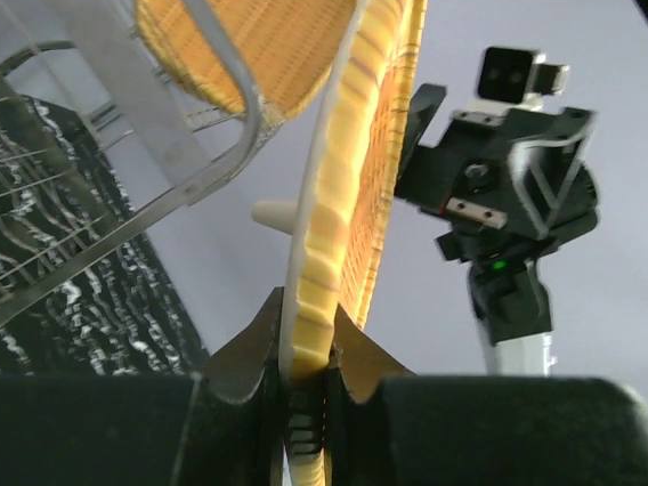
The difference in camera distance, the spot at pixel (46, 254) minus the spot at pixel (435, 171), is 271 mm.
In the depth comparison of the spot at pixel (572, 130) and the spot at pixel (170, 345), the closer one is the spot at pixel (572, 130).
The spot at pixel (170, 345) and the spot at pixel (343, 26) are 578 mm apart.
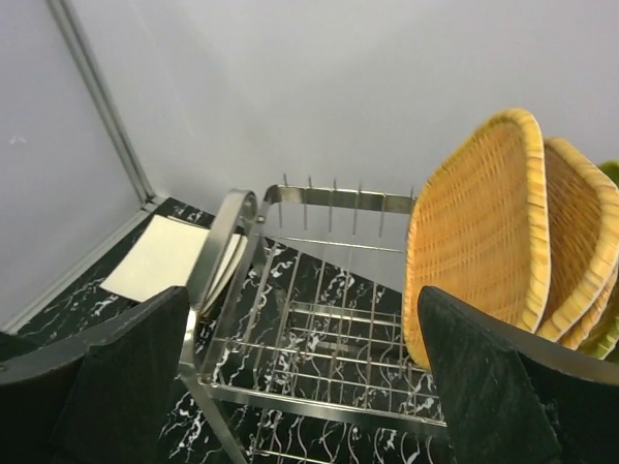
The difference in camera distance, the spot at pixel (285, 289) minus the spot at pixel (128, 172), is -164 mm.
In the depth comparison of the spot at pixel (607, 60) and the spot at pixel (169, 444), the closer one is the spot at pixel (607, 60).
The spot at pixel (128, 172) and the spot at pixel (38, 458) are 1026 mm apart.
